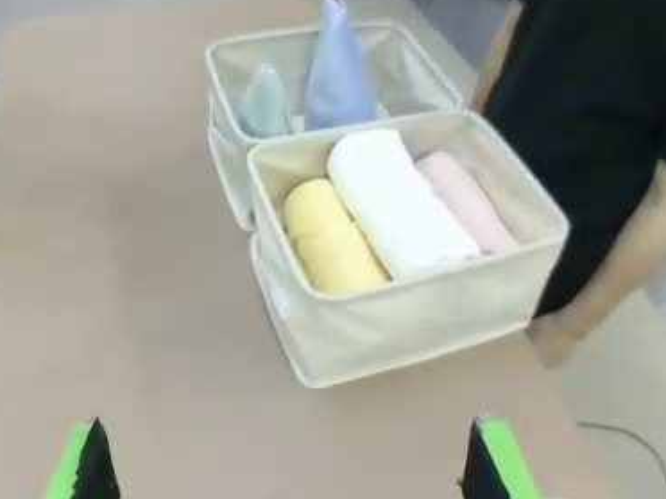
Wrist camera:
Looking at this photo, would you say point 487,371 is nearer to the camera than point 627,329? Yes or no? Yes
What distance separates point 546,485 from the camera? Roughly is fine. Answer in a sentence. From where the picture was taken, point 546,485 is about 59 cm away.
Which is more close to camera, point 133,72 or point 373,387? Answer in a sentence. Measured from the camera, the closer of point 133,72 and point 373,387 is point 373,387.
